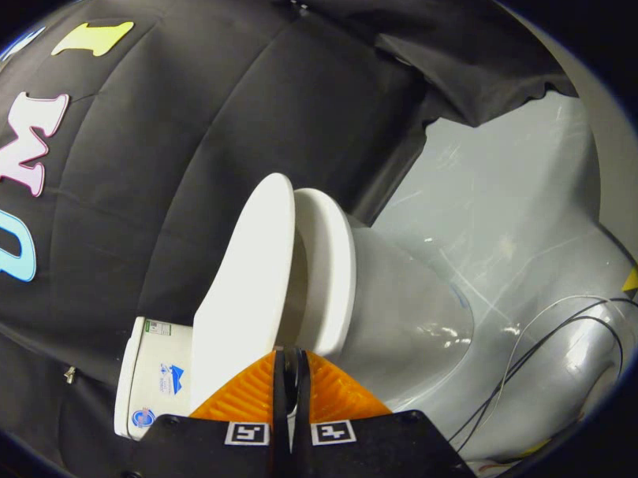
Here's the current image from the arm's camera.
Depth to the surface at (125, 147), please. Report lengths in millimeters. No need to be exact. Approx. 505 mm
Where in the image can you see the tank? (158, 375)
